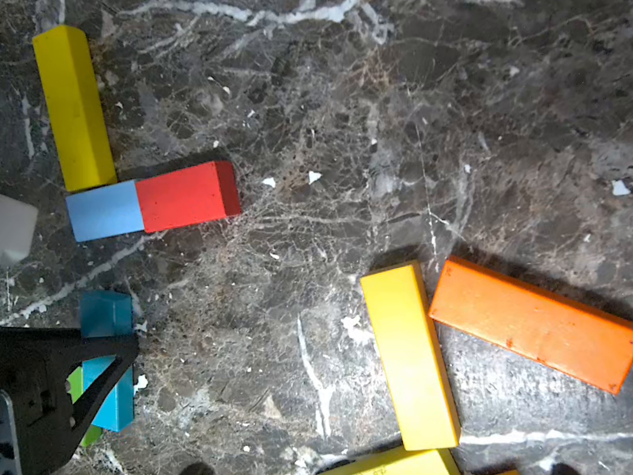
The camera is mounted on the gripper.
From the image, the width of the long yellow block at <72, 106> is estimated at 33 millimeters.
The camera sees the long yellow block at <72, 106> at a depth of 246 millimeters.
